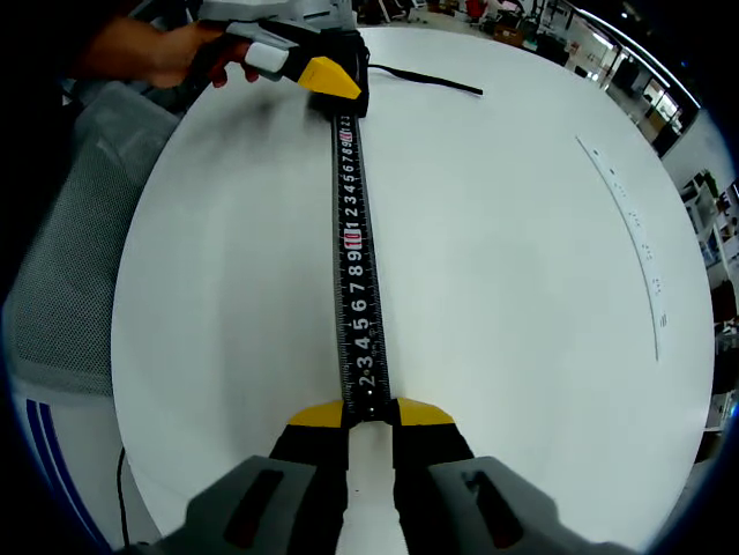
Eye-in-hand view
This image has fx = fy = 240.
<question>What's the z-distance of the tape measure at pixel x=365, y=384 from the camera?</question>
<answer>It's about 11.0 cm away.</answer>
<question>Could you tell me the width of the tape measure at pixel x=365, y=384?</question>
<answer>Probably around 2.2 cm.</answer>
